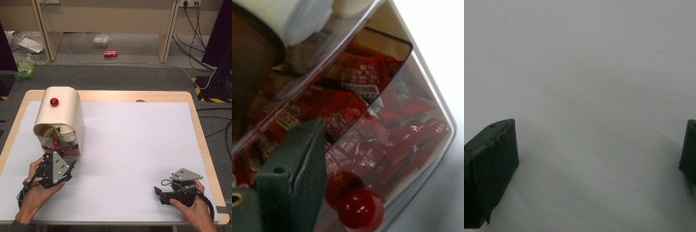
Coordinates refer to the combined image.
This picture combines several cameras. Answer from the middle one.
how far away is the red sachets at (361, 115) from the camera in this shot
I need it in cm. The camera is 12.5 cm from the red sachets at (361, 115).
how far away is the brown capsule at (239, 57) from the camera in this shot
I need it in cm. The camera is 8.5 cm from the brown capsule at (239, 57).
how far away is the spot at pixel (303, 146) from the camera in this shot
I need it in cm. The camera is 8.3 cm from the spot at pixel (303, 146).
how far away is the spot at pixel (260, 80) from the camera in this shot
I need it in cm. The camera is 9.6 cm from the spot at pixel (260, 80).
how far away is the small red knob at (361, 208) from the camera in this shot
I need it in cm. The camera is 11.3 cm from the small red knob at (361, 208).
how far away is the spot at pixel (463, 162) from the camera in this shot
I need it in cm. The camera is 16.6 cm from the spot at pixel (463, 162).
